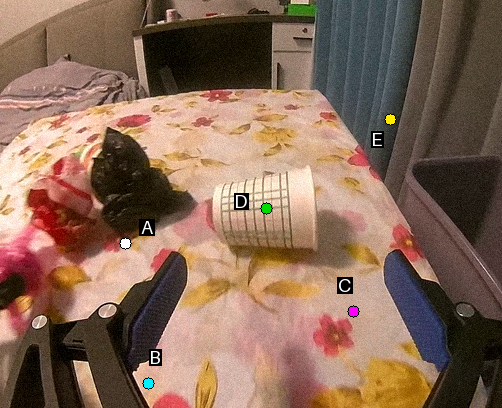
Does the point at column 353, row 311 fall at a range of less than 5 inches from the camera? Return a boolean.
false
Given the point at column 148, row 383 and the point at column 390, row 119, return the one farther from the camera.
the point at column 390, row 119
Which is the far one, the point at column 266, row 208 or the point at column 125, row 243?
the point at column 125, row 243
